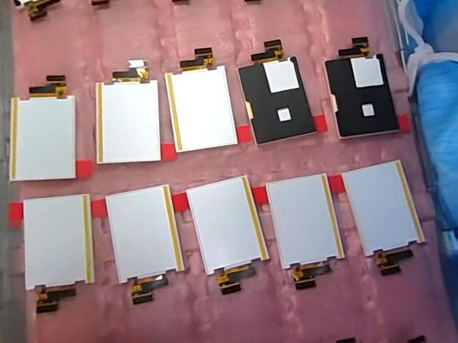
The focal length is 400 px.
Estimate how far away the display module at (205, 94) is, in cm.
22.9
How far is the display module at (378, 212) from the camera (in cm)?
22.1
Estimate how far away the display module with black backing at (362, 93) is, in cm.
23.3
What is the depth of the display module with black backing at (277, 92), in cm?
23.0
